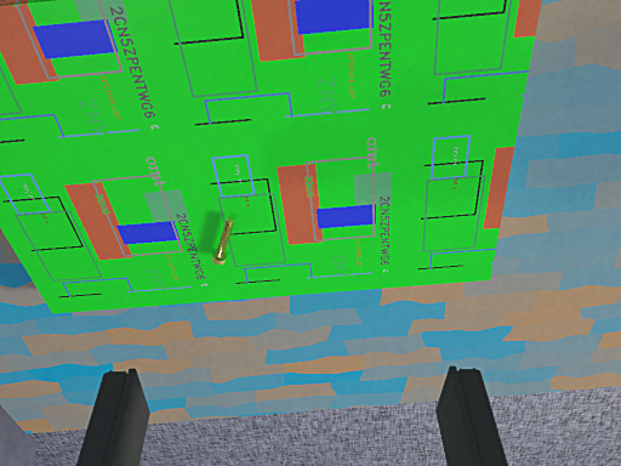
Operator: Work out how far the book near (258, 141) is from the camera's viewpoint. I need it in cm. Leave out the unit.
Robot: 18.1
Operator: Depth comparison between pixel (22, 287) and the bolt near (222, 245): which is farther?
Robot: pixel (22, 287)
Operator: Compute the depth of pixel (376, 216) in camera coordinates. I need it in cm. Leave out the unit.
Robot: 20.3
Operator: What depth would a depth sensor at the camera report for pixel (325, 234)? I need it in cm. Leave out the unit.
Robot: 20.9
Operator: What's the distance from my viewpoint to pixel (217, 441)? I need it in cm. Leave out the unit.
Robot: 159.9
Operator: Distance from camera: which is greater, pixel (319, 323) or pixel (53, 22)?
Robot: pixel (319, 323)
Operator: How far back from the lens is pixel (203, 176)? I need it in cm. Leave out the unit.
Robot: 19.0
